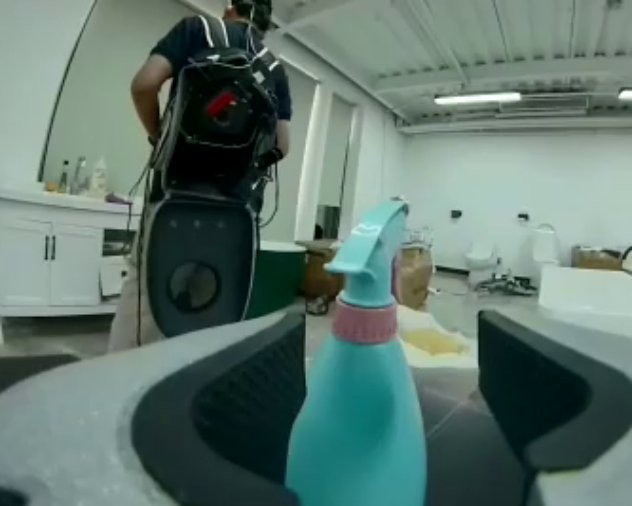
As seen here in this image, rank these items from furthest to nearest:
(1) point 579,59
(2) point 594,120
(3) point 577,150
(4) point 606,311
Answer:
1. (3) point 577,150
2. (2) point 594,120
3. (1) point 579,59
4. (4) point 606,311

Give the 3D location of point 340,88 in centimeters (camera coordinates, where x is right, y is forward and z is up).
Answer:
(25.1, 351.9, 225.1)

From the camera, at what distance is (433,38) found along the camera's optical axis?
2336 millimetres

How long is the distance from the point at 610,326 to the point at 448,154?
162.21 inches

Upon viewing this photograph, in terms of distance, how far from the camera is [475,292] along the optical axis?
3467mm

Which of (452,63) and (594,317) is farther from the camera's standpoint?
(452,63)

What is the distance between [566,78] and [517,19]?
147.6 cm

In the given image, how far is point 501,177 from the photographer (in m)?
3.802

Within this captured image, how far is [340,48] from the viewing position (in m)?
2.973

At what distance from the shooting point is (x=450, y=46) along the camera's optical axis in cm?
240.7

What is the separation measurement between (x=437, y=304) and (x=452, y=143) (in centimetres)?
290.6

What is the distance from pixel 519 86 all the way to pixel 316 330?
4.006m

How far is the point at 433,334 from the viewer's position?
1.782m

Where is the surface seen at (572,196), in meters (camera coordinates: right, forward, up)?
(3.798, 3.142, 0.663)

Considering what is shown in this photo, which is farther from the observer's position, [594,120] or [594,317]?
[594,120]

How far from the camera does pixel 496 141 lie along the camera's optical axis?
147.79 inches

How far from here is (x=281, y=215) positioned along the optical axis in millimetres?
3364
